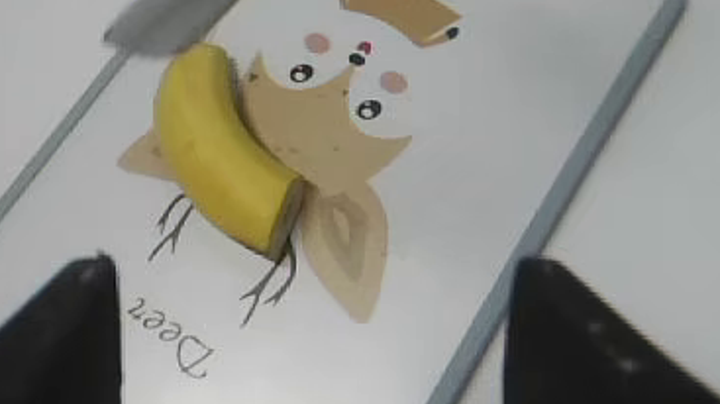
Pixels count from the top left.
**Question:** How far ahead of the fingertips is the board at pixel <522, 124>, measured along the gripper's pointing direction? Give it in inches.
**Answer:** 10.8

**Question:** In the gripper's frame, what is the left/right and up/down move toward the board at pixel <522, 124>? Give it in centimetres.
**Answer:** 9.3 to the right / 8.9 down

